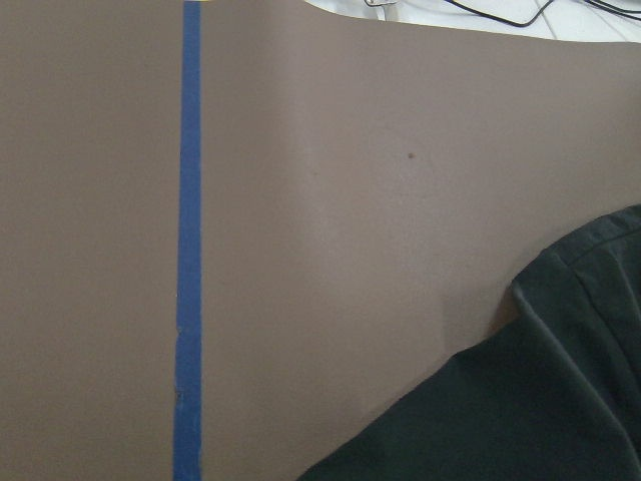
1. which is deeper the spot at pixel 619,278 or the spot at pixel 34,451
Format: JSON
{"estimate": "spot at pixel 619,278"}
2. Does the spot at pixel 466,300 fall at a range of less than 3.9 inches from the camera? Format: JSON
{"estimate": false}
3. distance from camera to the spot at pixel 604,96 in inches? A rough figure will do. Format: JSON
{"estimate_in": 13}
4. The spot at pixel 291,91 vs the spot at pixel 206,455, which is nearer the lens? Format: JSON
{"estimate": "spot at pixel 206,455"}
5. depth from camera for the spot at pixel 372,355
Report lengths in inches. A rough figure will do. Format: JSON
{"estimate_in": 8}
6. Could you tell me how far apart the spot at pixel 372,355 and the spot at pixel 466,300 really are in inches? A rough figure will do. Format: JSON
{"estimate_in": 2}
